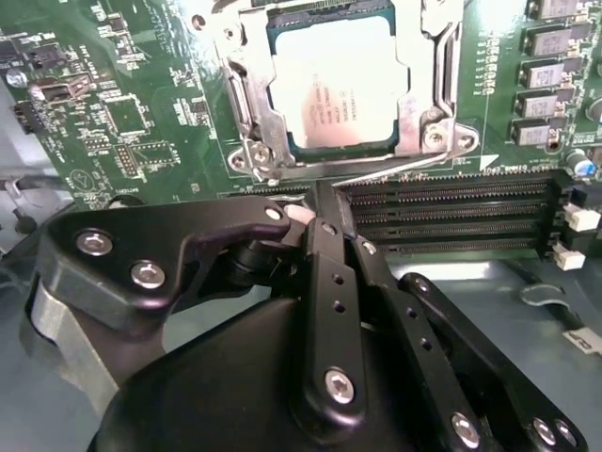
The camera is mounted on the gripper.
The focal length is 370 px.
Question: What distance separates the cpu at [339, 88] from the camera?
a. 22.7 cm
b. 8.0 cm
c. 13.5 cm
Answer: c

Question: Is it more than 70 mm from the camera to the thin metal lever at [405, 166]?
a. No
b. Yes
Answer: b

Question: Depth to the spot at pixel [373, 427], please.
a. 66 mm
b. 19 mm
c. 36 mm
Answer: a

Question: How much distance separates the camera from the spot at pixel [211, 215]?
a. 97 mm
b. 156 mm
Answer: a

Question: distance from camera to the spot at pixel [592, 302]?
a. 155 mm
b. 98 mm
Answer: a

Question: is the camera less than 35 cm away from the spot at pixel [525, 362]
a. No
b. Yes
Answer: b

